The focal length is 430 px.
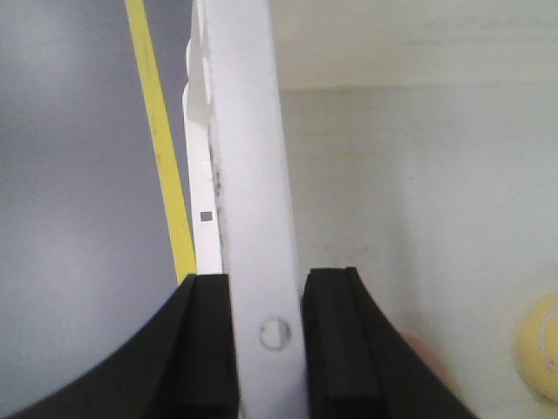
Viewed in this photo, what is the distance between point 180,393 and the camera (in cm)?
7.5

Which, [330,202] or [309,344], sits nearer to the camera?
[309,344]

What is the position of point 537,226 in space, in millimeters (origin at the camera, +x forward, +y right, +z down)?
(454, 281, 38)

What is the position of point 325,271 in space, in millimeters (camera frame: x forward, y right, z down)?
(107, 14, 20)

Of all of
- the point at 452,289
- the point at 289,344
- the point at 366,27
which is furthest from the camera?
the point at 452,289

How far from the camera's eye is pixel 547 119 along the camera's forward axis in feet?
1.646

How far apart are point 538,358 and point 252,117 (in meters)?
0.354

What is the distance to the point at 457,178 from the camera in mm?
443

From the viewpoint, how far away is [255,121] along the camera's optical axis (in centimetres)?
9.6

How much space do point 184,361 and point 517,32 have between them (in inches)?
12.23

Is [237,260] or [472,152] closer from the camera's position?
[237,260]

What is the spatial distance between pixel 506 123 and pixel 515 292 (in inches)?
7.40

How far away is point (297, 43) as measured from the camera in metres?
0.265

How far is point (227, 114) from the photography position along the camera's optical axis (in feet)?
0.313

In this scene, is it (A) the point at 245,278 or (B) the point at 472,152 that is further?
(B) the point at 472,152

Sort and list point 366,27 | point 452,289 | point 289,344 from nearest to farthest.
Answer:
1. point 289,344
2. point 366,27
3. point 452,289

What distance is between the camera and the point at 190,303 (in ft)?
0.322

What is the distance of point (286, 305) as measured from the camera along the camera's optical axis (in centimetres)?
8.6

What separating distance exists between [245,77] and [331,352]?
0.060m

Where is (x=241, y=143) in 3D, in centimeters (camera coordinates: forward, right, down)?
(9.5, -0.6, -1.0)

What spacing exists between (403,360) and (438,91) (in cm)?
44.6

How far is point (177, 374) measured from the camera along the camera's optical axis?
7.8 centimetres
